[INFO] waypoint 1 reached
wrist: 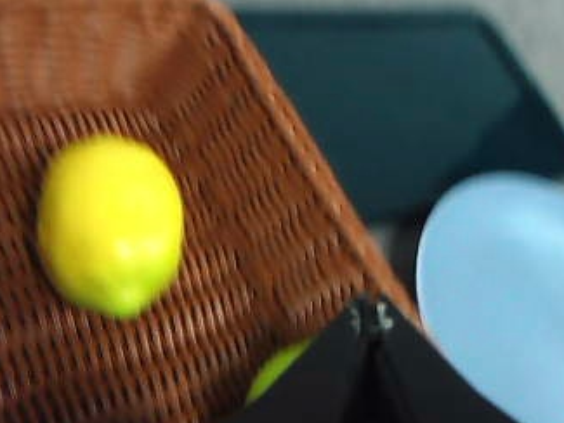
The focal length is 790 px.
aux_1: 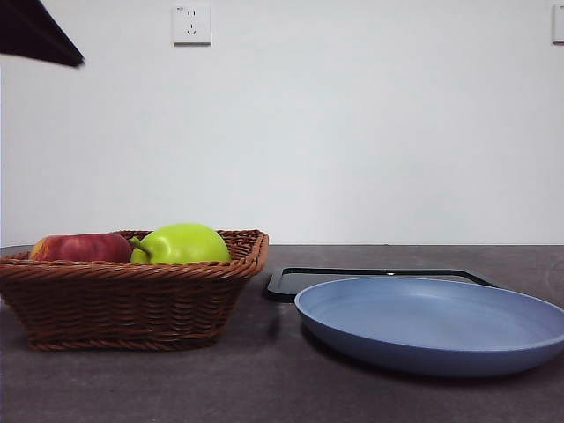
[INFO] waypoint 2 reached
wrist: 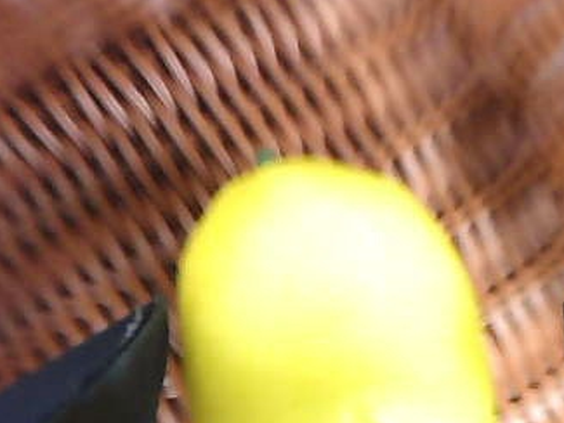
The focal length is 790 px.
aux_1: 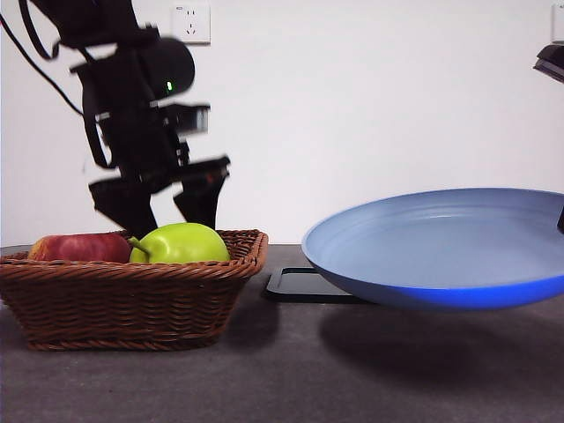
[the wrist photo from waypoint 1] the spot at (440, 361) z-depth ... 4.2 in
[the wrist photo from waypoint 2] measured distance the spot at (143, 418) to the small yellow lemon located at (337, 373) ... 1.5 in
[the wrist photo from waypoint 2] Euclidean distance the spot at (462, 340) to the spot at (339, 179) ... 1.4 in
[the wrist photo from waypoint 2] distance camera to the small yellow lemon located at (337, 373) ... 4.9 in
